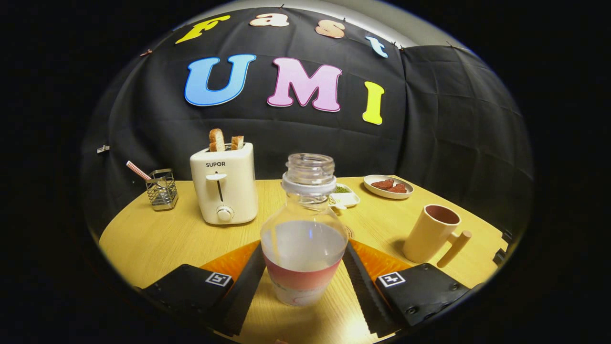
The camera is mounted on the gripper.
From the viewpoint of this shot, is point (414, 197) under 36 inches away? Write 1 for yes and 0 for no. 1
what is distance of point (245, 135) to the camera It's about 22.0 inches away.
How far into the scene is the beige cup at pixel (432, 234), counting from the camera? About 6.3 inches from the camera.
